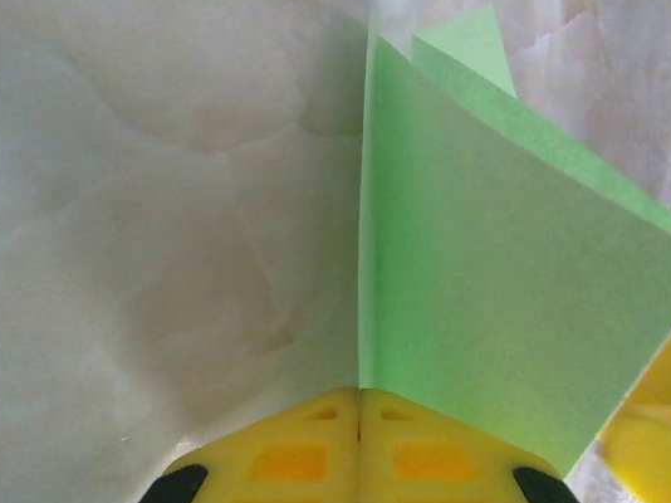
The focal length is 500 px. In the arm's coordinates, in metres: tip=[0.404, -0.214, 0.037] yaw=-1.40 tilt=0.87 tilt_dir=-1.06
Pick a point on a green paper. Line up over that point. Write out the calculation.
Green paper: at (527, 277)
Going straight down, the gripper lands at: (291, 381)
Error right in the picture ~ 0.019 m
Error up in the picture ~ 0.027 m
Picture right, in the arm's axes = (cos(yaw), sin(yaw)) = (cos(-1.40), sin(-1.40)) = (0.170, -0.985)
Picture up, in the arm's axes = (-sin(yaw), cos(yaw)) = (0.985, 0.170)
Move = error right * picture right + error up * picture up = 0.019 * (0.170, -0.985) + 0.027 * (0.985, 0.170) = (0.030, -0.014) m
Target = tip + move = (0.404, -0.214) + (0.030, -0.014) = (0.434, -0.228) m
Length of the move = sqrt(0.030**2 + (-0.014)**2) = 0.033 m
Lined up to begin with (within 0.02 m)? 0.033 >= 0.02, so no
